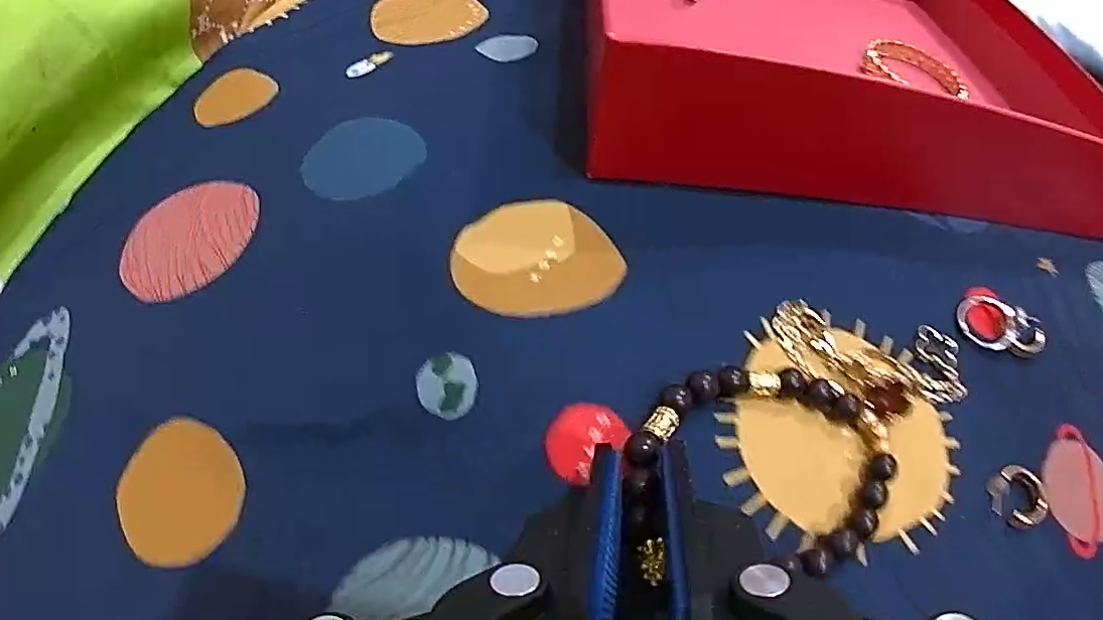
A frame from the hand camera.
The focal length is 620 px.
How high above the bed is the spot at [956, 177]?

0.8 in

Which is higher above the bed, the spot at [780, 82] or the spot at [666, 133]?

the spot at [780, 82]

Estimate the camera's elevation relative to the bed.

4.9 in

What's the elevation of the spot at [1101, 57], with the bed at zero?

0.9 in

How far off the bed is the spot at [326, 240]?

0.0 in

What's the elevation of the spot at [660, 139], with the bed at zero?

0.8 in

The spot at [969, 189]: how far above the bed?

0.7 in

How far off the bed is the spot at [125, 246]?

0.0 in

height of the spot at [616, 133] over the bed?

0.8 in

